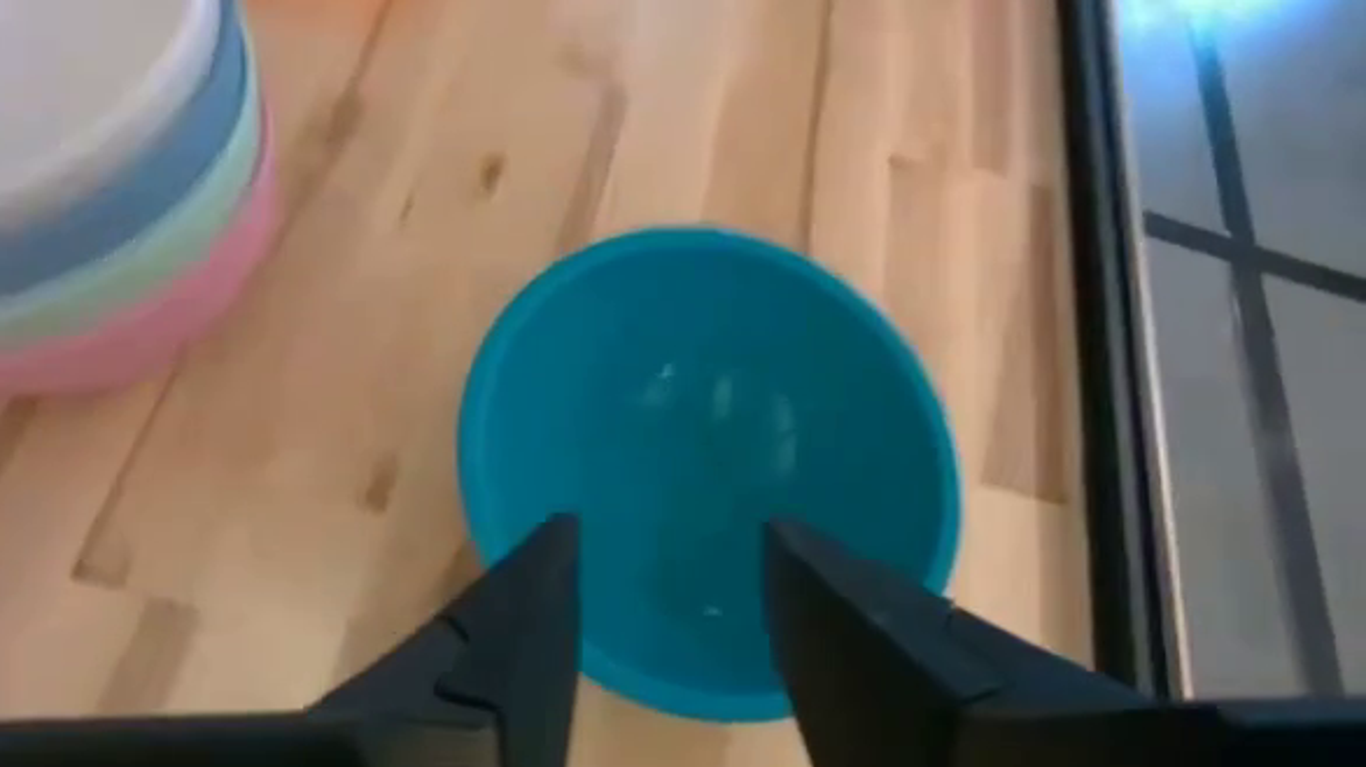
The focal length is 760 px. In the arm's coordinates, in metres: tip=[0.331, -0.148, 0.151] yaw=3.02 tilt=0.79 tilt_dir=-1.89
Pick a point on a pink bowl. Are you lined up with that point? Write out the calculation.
Pink bowl: pixel (99, 360)
Going straight down, the gripper lands at: (559, 663)
Offset right in the image ≈ -0.139 m
Offset up in the image ≈ 0.074 m
Image right, in the arm's axes = (cos(yaw), sin(yaw)) = (cos(3.02), sin(3.02)) = (-0.993, 0.121)
Image up, in the arm's axes = (-sin(yaw), cos(yaw)) = (-0.121, -0.993)
Move = offset right × image right + offset up × image up = -0.139 × (-0.993, 0.121) + 0.074 × (-0.121, -0.993) = (0.129, -0.090) m
New position = tip + move = (0.331, -0.148) + (0.129, -0.090) = (0.460, -0.238) m
Distance to move = √(0.129² + (-0.090)²) = 0.157 m
Lined up (within 0.02 m)? 0.157 ≥ 0.02, so no
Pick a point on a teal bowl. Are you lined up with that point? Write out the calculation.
Teal bowl: pixel (700, 397)
Going straight down, the gripper lands at: (559, 663)
Offset right in the image ≈ 0.049 m
Offset up in the image ≈ 0.096 m
Image right, in the arm's axes = (cos(yaw), sin(yaw)) = (cos(3.02), sin(3.02)) = (-0.993, 0.121)
Image up, in the arm's axes = (-sin(yaw), cos(yaw)) = (-0.121, -0.993)
Move = offset right × image right + offset up × image up = 0.049 × (-0.993, 0.121) + 0.096 × (-0.121, -0.993) = (-0.060, -0.089) m
New position = tip + move = (0.331, -0.148) + (-0.060, -0.089) = (0.271, -0.237) m
Distance to move = √((-0.060)² + (-0.089)²) = 0.107 m
Lined up (within 0.02 m)? 0.107 ≥ 0.02, so no
